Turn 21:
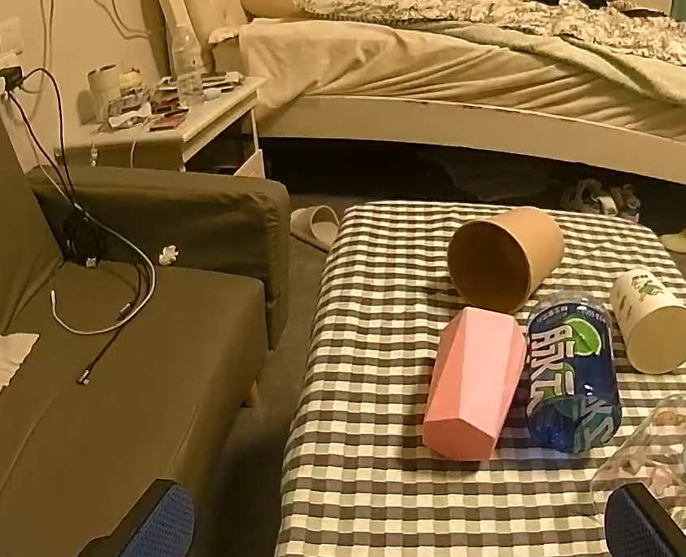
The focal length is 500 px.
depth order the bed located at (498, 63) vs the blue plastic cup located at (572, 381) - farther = bed
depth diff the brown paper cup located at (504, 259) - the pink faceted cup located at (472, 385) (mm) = 137
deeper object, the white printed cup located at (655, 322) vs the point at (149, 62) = point at (149, 62)
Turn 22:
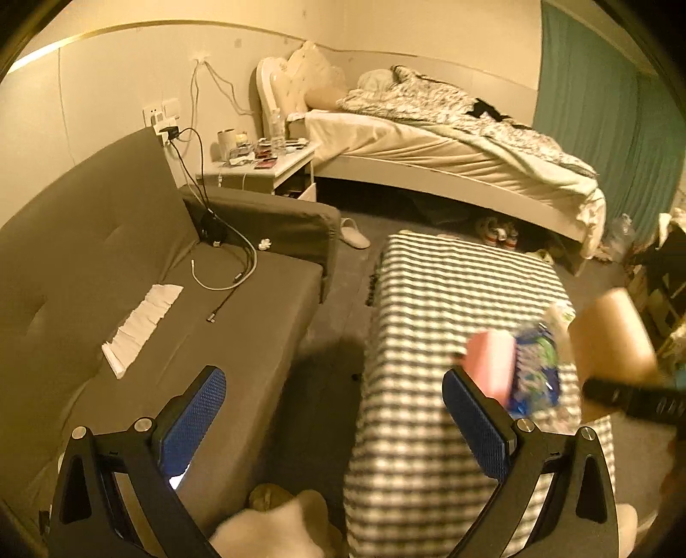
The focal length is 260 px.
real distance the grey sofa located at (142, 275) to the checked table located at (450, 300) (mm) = 786
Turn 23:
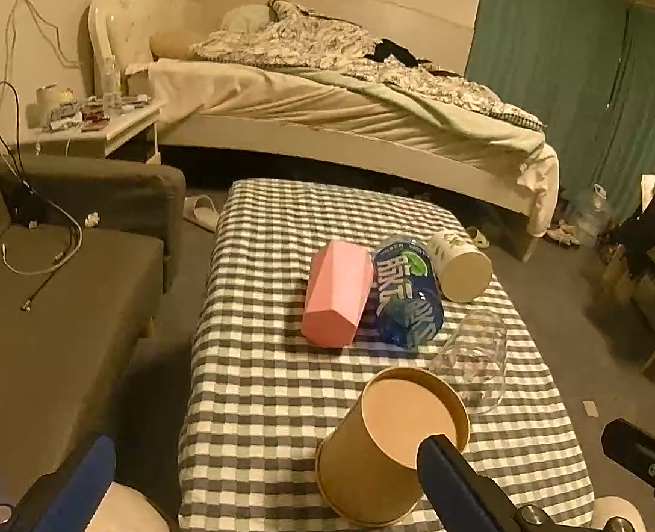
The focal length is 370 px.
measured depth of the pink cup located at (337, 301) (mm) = 321
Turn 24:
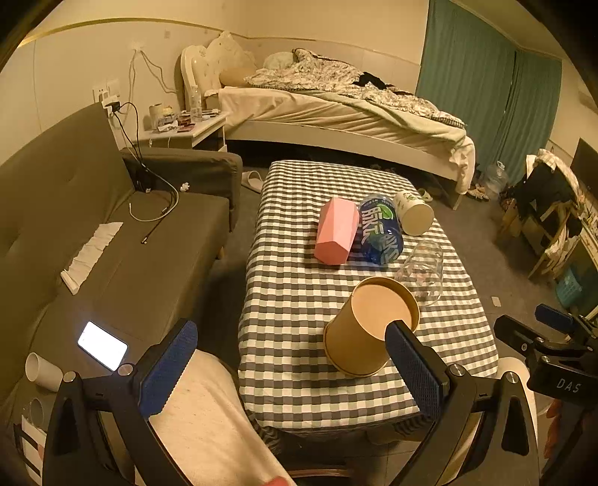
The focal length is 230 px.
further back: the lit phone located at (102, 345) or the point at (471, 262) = point at (471, 262)
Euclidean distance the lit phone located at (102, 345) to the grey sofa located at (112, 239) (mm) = 386
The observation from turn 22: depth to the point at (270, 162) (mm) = 919
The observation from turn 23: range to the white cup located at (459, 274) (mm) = 431
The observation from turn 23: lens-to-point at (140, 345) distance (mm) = 877
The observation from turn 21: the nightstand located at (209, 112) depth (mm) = 1118
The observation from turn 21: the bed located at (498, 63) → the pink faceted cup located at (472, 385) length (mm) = 1257
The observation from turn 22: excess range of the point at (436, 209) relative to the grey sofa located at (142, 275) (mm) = 942
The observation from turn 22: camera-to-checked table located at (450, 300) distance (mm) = 377
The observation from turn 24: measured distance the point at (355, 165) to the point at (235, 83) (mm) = 1120
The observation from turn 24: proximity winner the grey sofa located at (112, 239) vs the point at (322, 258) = point at (322, 258)
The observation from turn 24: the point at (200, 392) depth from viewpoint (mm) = 181
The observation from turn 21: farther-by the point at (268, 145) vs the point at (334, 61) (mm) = 406
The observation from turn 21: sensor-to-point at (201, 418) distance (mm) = 640
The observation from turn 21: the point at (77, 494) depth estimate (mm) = 521
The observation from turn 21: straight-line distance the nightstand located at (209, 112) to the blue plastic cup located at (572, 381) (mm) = 1053
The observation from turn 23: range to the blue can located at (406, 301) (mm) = 330
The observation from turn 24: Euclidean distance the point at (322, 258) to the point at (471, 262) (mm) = 1349
